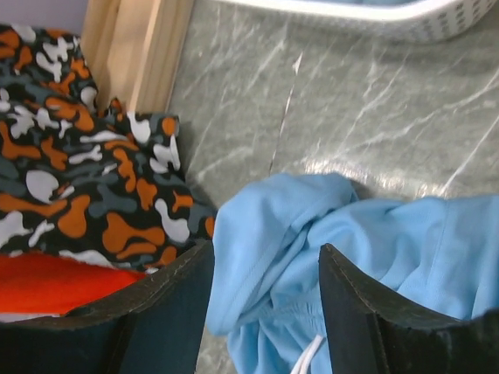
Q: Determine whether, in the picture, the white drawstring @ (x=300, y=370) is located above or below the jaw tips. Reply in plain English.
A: In the picture, the white drawstring @ (x=300, y=370) is below the jaw tips.
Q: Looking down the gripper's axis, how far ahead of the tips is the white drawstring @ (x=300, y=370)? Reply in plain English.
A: Projected onto the approach axis, the distance from the fingertips to the white drawstring @ (x=300, y=370) comes to 0.7 centimeters.
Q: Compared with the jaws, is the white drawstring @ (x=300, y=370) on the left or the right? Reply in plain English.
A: With the gripper as reference, the white drawstring @ (x=300, y=370) sits to the right.
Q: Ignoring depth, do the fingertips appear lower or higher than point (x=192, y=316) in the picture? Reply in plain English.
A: The fingertips are higher in the picture.
